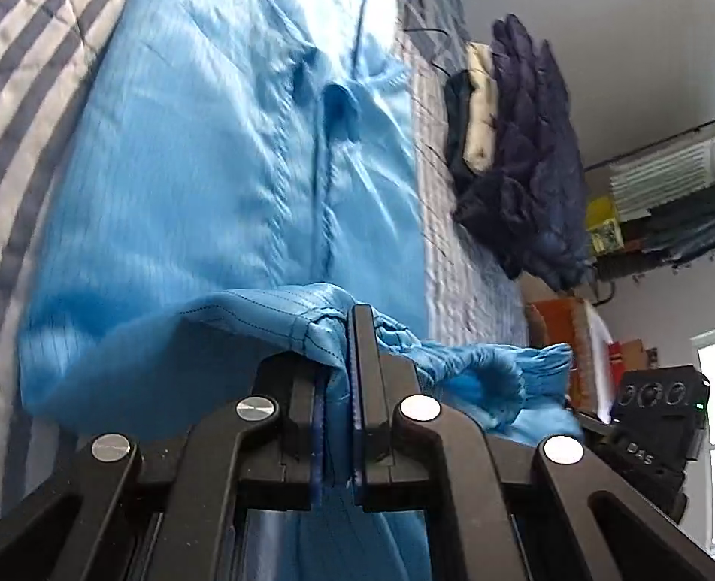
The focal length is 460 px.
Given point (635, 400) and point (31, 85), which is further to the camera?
point (635, 400)

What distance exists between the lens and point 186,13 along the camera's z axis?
228mm

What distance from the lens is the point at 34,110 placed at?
16.2 centimetres

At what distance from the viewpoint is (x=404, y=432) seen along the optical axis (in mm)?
80

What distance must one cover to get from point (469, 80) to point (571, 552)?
0.70m

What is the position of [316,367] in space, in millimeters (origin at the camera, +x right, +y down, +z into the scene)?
(-8, 17, 98)

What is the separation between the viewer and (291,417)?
8.2 centimetres

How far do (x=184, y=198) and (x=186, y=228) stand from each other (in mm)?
16

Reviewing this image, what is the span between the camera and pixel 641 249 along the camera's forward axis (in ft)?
7.24

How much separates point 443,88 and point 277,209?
0.54 metres

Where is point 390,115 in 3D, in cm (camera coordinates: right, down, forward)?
(3.4, -17.1, 43.3)

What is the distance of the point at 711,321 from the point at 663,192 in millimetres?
1389

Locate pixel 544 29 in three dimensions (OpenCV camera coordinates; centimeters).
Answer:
(80.6, -104.5, 159.7)

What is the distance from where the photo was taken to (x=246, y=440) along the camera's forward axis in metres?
0.07

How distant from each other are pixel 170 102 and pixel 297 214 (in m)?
0.11

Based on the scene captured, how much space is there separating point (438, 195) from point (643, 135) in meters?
2.26

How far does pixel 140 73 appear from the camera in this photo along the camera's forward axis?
0.20 metres

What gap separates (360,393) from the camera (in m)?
0.09

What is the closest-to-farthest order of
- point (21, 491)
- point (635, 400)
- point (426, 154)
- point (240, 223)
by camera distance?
point (21, 491) → point (240, 223) → point (635, 400) → point (426, 154)

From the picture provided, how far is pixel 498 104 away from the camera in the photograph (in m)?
0.55

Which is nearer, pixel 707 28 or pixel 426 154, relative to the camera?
pixel 426 154

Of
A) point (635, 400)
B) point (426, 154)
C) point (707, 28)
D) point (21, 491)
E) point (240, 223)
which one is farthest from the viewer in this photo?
point (707, 28)

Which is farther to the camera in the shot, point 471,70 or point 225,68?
point 471,70
